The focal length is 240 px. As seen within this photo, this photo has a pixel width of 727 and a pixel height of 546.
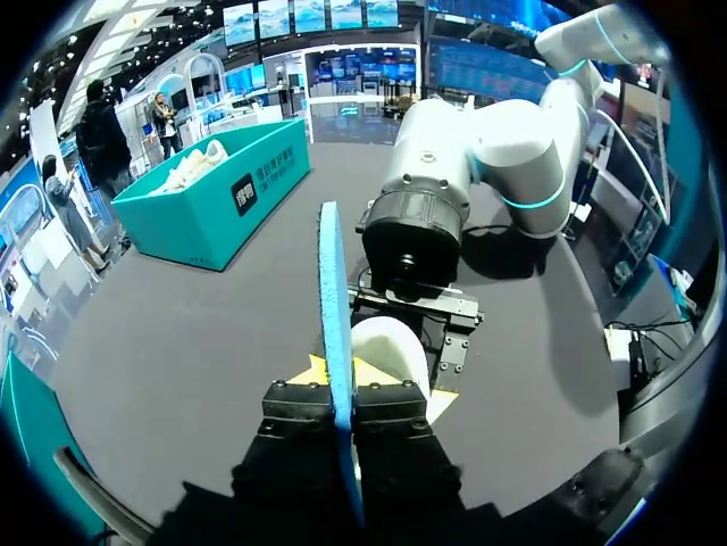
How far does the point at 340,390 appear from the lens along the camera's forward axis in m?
0.083

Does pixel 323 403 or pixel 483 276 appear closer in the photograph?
pixel 323 403

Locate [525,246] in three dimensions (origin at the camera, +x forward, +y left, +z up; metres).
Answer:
(0.347, -0.301, 0.046)

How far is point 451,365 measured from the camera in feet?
0.525

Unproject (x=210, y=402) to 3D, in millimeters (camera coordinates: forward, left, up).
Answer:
(193, 152, -137)

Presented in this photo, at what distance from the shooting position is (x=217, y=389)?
0.671 feet

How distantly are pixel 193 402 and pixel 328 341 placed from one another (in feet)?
0.750

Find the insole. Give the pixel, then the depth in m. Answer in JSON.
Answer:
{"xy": [334, 296], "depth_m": 0.087}

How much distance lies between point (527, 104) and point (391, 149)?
1.853 feet

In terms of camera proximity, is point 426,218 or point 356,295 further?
point 356,295

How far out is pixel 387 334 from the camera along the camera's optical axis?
4.34 inches

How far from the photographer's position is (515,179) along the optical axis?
19.6 centimetres

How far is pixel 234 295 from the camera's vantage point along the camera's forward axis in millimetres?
296

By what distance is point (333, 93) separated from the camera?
4493 millimetres

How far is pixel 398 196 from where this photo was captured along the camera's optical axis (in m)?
0.147

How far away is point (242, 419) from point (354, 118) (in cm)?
545.3

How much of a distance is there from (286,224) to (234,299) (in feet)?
0.556

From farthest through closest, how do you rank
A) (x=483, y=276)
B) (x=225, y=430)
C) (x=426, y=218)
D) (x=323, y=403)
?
(x=483, y=276), (x=225, y=430), (x=426, y=218), (x=323, y=403)
